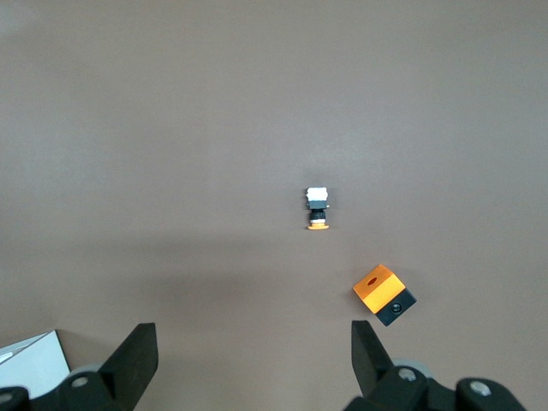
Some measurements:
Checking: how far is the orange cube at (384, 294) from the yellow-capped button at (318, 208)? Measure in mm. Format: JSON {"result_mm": 186}
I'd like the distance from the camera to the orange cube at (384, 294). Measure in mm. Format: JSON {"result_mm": 563}
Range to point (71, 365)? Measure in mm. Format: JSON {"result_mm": 650}
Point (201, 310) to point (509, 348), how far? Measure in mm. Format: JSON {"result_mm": 609}
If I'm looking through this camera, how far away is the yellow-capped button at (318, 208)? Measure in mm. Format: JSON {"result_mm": 603}
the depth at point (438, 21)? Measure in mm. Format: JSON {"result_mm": 604}
